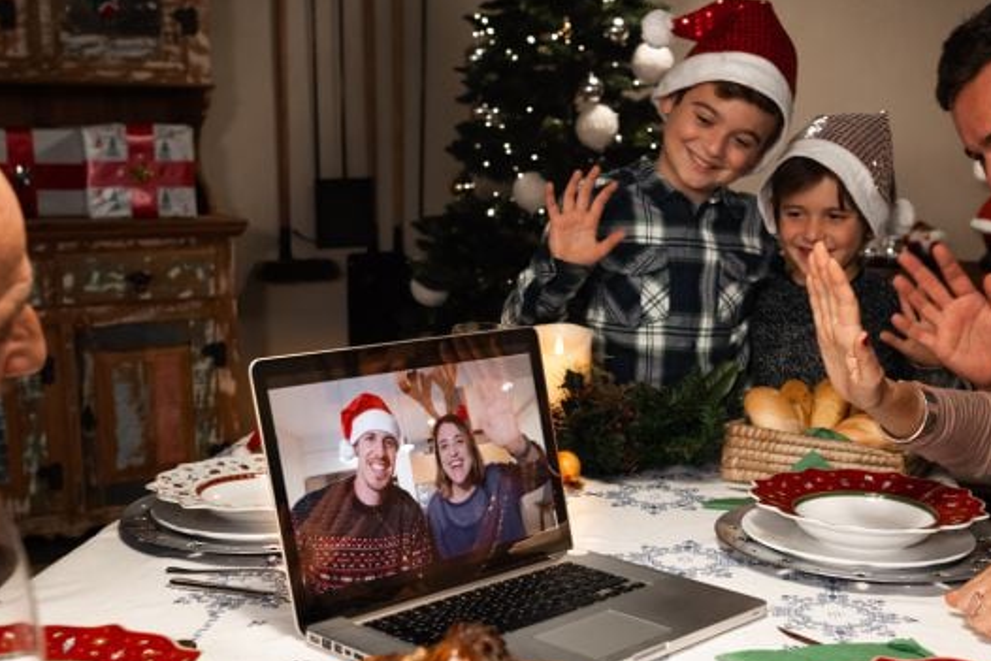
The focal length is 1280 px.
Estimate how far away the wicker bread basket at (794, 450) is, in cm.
236.3
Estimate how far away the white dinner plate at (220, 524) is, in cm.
187.4
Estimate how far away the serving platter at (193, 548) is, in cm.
183.3
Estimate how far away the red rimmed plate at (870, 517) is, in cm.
200.6
